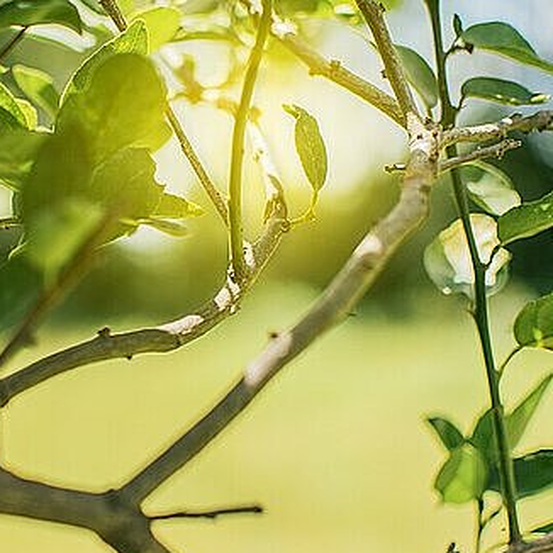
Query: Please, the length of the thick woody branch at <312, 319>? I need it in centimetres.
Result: 16.3cm
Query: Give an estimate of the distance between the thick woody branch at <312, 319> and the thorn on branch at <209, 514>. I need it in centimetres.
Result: 7.5cm
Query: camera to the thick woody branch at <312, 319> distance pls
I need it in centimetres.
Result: 68.3cm
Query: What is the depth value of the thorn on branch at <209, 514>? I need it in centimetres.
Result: 67.2cm
